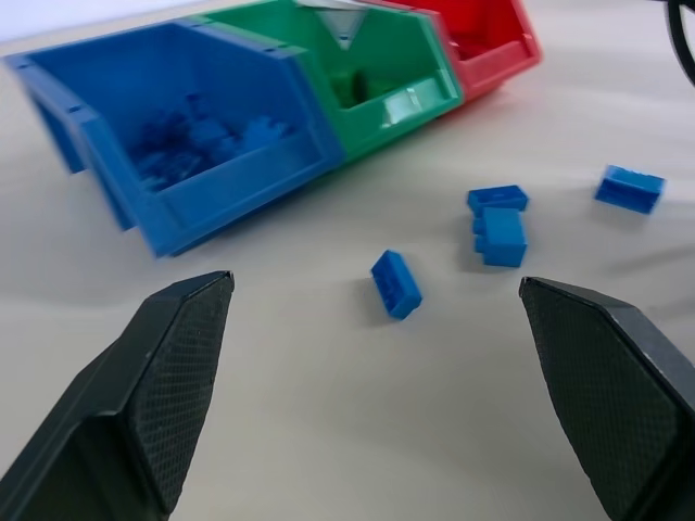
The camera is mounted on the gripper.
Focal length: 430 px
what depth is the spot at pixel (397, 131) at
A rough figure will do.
About 11 in
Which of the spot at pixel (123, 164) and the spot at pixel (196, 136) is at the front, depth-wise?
The spot at pixel (123, 164)
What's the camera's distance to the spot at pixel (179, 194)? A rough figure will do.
About 8 in
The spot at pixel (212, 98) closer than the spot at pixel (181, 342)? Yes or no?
No
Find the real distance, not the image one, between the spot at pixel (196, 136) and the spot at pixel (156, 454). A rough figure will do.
About 11 in
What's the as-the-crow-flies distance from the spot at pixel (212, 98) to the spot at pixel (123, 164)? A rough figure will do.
About 5 in
